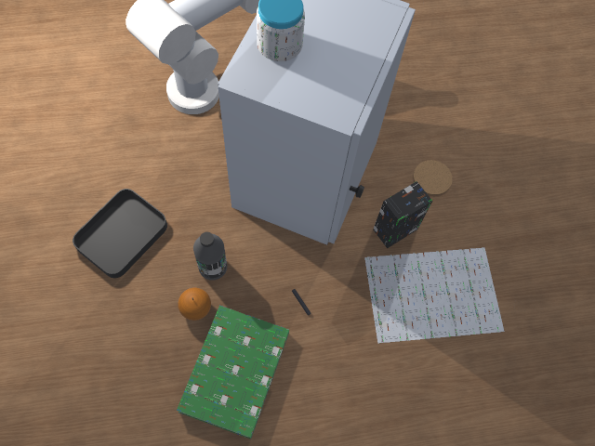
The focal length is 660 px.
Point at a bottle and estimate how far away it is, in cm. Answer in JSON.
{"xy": [210, 255], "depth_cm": 142.4}
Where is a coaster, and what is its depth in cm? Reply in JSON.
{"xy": [433, 177], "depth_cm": 167.6}
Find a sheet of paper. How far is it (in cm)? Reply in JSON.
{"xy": [432, 295], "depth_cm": 155.1}
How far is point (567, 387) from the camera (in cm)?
147.5
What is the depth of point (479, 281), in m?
1.57
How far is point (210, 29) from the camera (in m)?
1.84
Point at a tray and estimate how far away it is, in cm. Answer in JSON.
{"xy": [120, 232], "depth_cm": 157.8}
